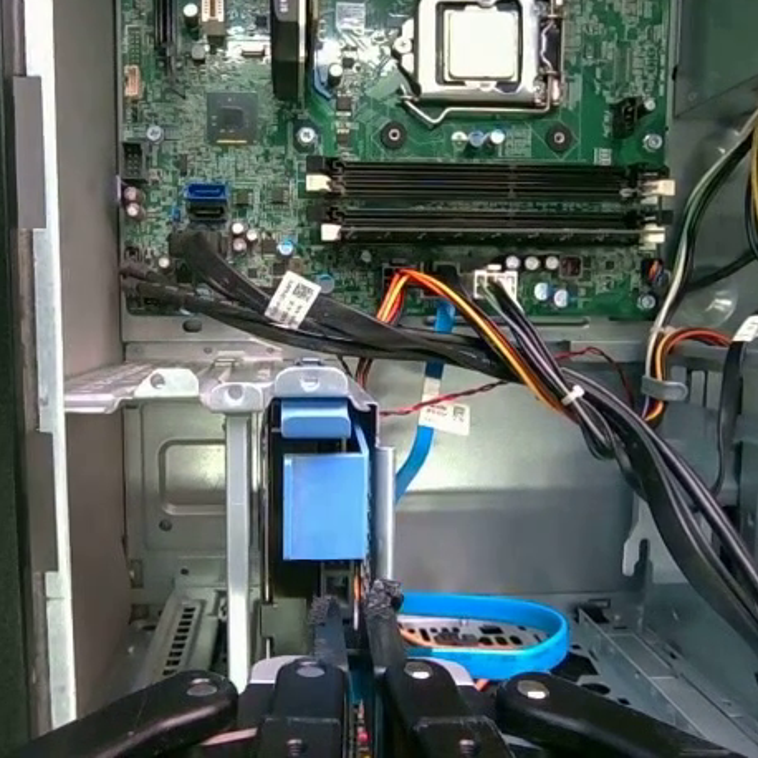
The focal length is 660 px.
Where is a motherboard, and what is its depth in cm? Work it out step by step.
Pixel: (361, 121)
Endpoints: (121, 141), (666, 141)
Apparent size = 666 - 121 = 545 px
Real size ≈ 24.2 cm
Depth = focal length * real size / apparent size = 660 * 24.2 / 545 = 29.3 cm
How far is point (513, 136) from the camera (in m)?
0.29
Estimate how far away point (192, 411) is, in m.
0.31
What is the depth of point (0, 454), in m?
0.14
